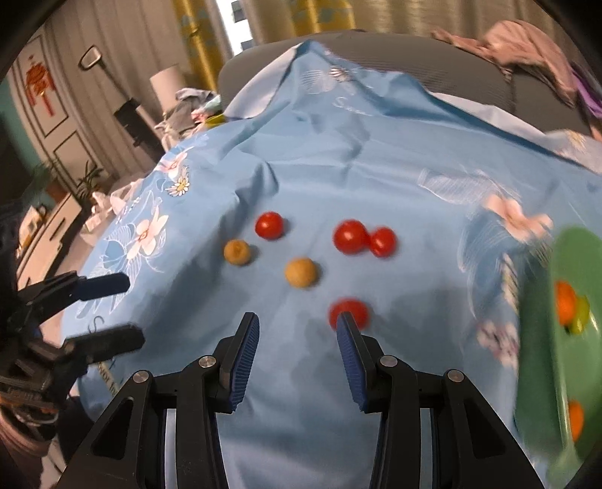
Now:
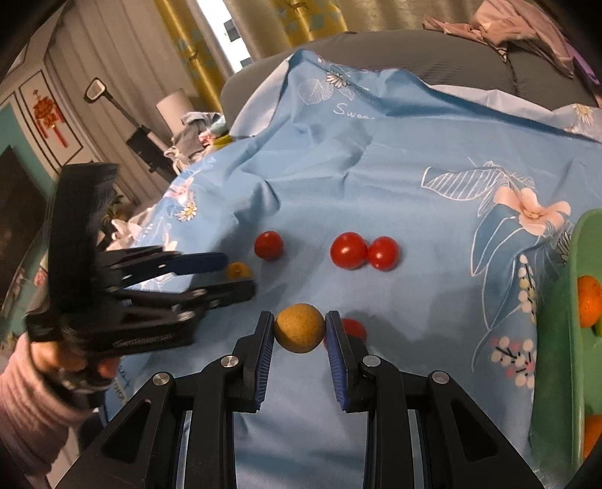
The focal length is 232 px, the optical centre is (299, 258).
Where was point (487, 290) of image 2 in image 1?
[475, 284]
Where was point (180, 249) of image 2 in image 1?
[172, 224]
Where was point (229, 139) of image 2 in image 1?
[222, 119]
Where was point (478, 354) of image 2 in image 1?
[467, 337]
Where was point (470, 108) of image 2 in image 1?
[467, 119]
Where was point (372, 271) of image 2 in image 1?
[372, 257]
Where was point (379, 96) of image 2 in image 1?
[381, 96]
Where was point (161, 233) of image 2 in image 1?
[150, 206]
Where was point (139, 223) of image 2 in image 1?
[122, 197]
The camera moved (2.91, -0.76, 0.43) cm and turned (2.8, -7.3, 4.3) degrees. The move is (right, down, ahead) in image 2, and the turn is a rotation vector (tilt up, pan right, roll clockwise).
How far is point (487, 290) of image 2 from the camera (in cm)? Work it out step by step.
Match in image 1: (475, 284)
Lens distortion: too large to triangulate
Depth ≈ 13.4 cm
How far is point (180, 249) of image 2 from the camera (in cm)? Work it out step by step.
Match in image 1: (172, 224)
Lens distortion: too large to triangulate
Depth ≈ 30.2 cm
